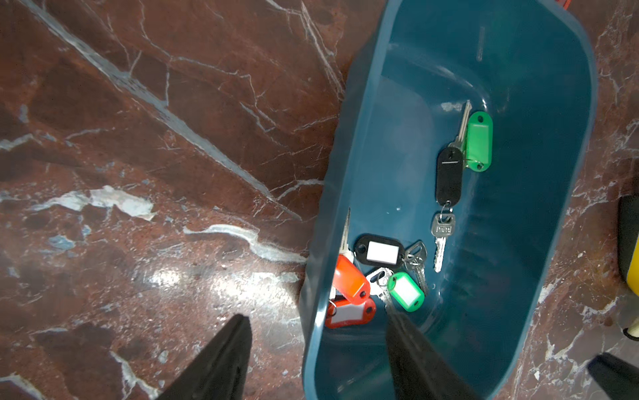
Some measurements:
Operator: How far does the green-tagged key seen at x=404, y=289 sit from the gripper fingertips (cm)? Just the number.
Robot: 12.7
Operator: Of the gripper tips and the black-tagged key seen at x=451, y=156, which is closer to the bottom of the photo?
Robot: the gripper tips
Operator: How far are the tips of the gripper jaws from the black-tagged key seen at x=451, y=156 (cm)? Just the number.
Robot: 17.1
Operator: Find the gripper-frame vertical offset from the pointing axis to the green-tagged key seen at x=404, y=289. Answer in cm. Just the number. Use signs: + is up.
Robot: -6.6
